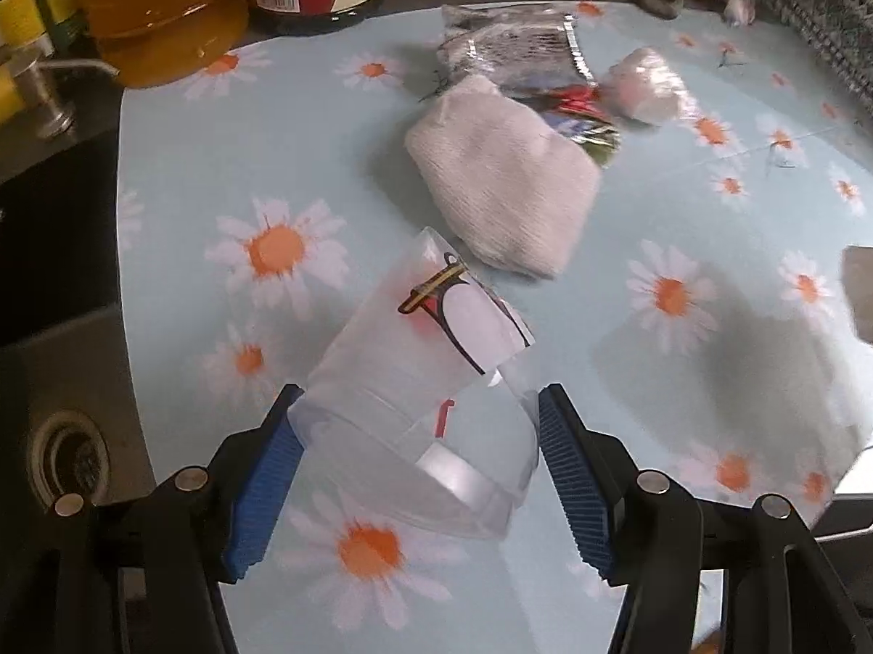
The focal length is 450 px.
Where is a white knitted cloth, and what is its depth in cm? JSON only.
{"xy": [514, 188], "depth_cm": 18.0}
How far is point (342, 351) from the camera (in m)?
0.09
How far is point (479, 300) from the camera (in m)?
0.12
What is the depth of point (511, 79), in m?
0.22
